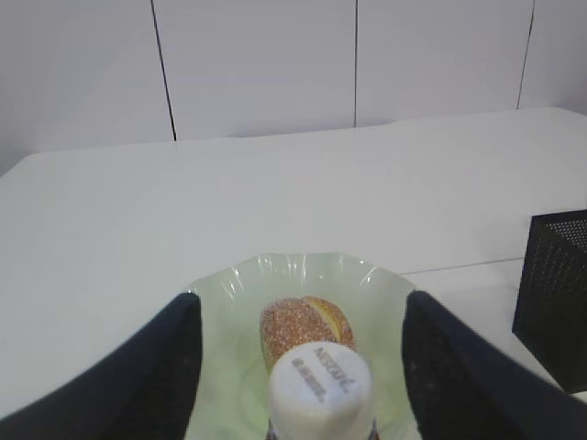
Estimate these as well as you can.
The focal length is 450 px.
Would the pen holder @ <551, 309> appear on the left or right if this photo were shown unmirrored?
Right.
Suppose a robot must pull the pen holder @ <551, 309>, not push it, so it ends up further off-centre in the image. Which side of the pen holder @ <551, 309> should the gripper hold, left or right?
Right.
